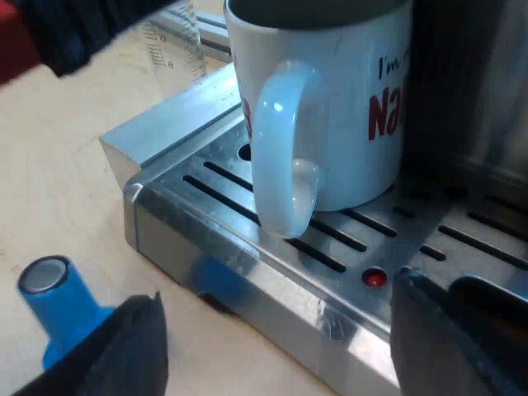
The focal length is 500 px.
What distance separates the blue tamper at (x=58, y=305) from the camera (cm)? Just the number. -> 22.5
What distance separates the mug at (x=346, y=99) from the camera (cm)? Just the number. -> 21.0
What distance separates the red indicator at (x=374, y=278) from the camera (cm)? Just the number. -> 21.9
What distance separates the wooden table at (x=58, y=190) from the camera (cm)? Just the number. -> 39.1
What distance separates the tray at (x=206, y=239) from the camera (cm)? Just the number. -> 25.3
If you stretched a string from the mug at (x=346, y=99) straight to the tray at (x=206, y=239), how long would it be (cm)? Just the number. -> 9.8
